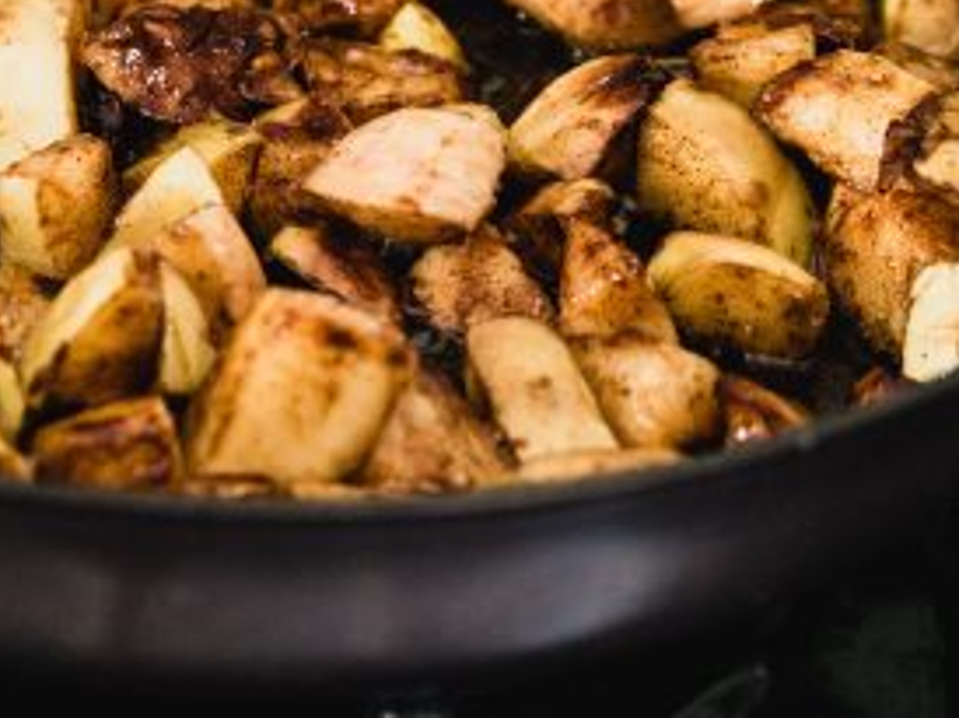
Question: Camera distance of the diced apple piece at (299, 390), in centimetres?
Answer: The depth is 47.5 centimetres.

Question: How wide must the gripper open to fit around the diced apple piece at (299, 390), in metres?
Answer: About 0.024 metres, judging by the image.

